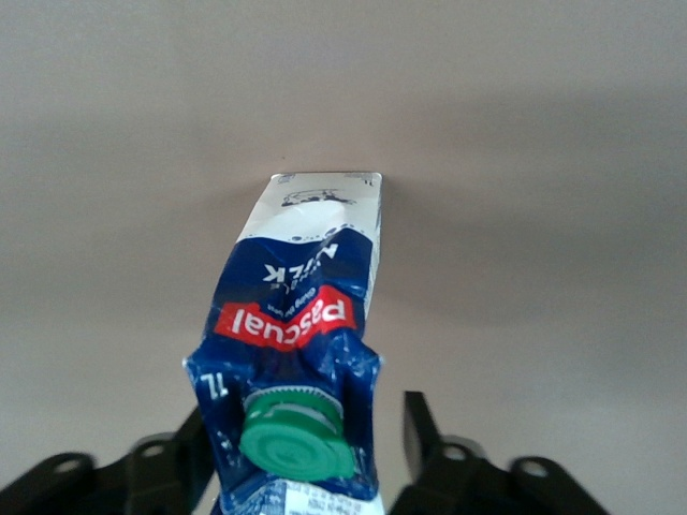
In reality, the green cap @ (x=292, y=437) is 1 inch wide.
